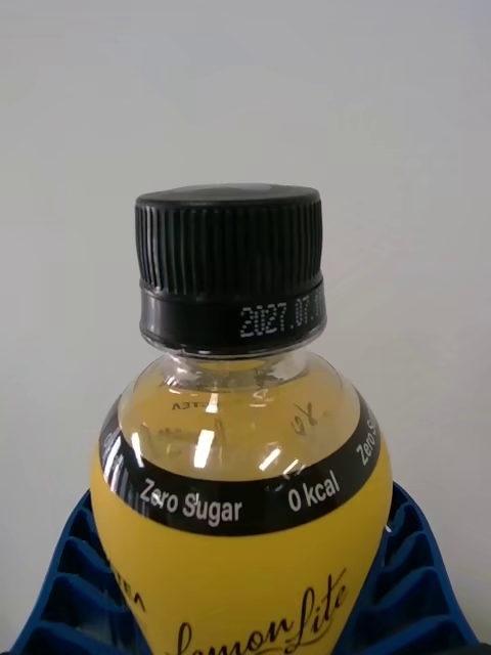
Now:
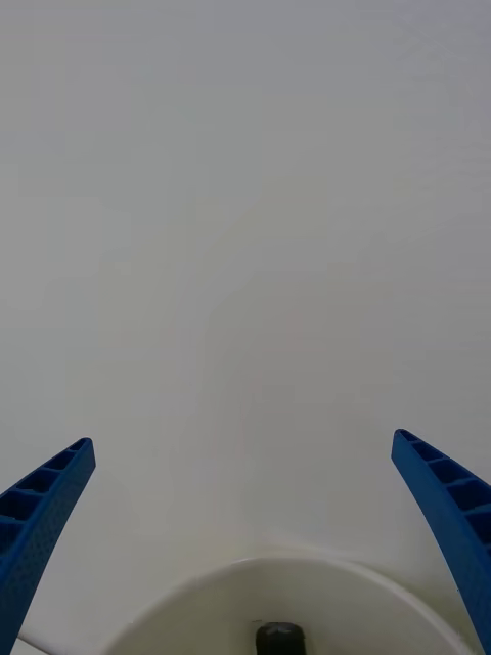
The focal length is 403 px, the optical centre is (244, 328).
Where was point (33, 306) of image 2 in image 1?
[69, 376]
